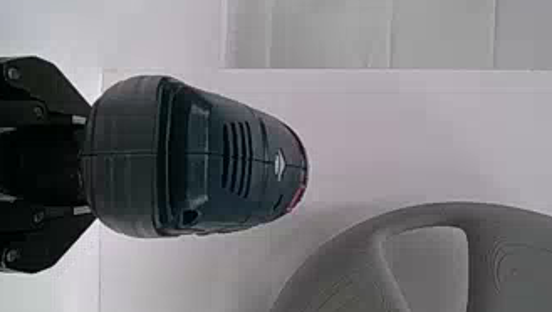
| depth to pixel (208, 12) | 73.0 cm. |
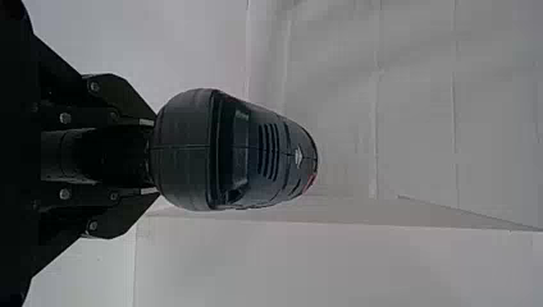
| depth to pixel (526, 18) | 82.3 cm. |
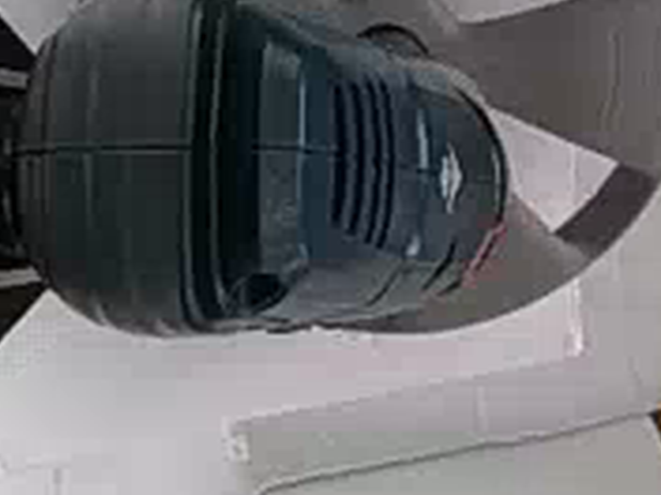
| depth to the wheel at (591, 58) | 34.6 cm. |
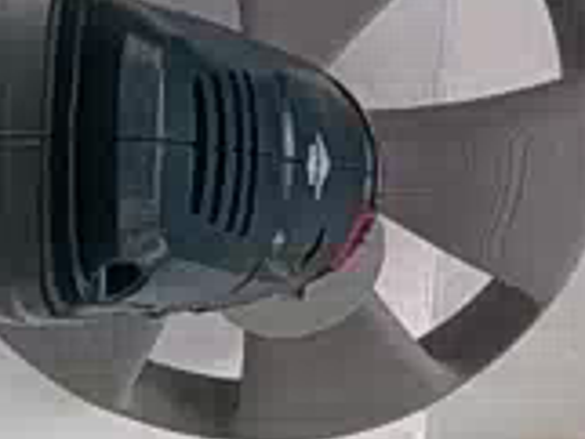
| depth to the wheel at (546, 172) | 31.2 cm. |
